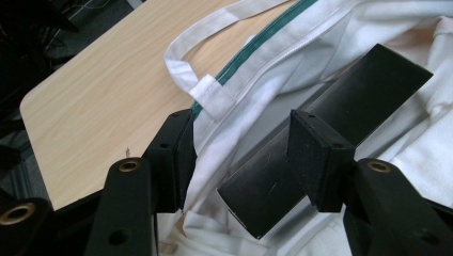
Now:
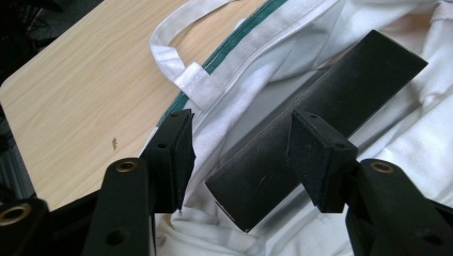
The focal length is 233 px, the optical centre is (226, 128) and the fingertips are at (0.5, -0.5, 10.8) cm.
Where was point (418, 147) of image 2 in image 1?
[428, 156]
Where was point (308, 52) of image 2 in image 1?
[315, 66]
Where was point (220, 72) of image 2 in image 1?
[232, 83]
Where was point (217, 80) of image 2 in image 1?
[229, 91]
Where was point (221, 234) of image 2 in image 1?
[232, 242]
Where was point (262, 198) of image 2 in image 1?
[273, 205]
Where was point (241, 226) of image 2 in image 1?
[253, 233]
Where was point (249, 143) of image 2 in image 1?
[260, 151]
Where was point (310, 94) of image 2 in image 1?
[318, 104]
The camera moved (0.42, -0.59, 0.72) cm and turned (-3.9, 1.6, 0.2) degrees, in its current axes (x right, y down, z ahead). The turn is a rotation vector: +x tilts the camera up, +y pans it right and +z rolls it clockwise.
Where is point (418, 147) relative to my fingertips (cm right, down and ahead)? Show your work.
Match in image 1: (428, 156)
Lens distortion: small
Without the rotation = (428, 156) rotated by (3.9, -1.6, -0.2) degrees = (416, 139)
Parallax in y = 139 - 147 = -8 px, too small to triangulate
Depth by eye ≈ 18.1 cm
Right of the camera ≈ 15.1 cm
Down from the camera ≈ 1.6 cm
From the fingertips = (right, down, depth) - fingertips = (15.1, 1.6, 18.1) - (0.5, -0.5, 10.8) = (14.6, 2.1, 7.3) cm
Between the fingers? no
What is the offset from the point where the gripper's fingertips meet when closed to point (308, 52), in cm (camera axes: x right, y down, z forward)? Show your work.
Match in image 1: (315, 66)
Lens distortion: small
Without the rotation = (315, 66) rotated by (3.9, -1.6, -0.2) degrees = (309, 49)
Parallax in y = 49 - 52 = -3 px, too small to triangulate
Depth by eye ≈ 21.3 cm
Right of the camera = (x - centre x) * depth / focal length = (308 - 226) * 21.3 / 233 = 7.5 cm
Down from the camera = (y - centre y) * depth / focal length = (52 - 128) * 21.3 / 233 = -6.9 cm
From the fingertips = (right, down, depth) - fingertips = (7.5, -6.9, 21.3) - (0.5, -0.5, 10.8) = (7.0, -6.4, 10.5) cm
Between the fingers? no
